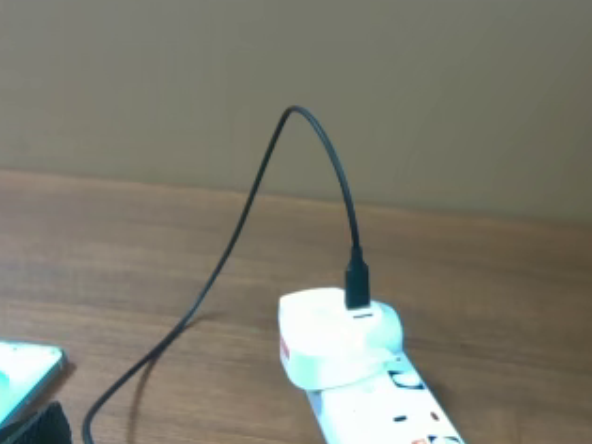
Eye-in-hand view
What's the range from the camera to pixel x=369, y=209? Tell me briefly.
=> Pixel x=369, y=209 has a depth from the camera of 630 millimetres.
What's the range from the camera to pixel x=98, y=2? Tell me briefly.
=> Pixel x=98, y=2 has a depth from the camera of 614 millimetres.
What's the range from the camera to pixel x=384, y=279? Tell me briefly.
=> Pixel x=384, y=279 has a depth from the camera of 503 millimetres.
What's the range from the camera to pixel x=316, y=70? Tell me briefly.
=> Pixel x=316, y=70 has a depth from the camera of 597 millimetres.
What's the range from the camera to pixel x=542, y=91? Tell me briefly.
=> Pixel x=542, y=91 has a depth from the camera of 557 millimetres.
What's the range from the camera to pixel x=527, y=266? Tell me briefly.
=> Pixel x=527, y=266 has a depth from the camera of 523 millimetres.
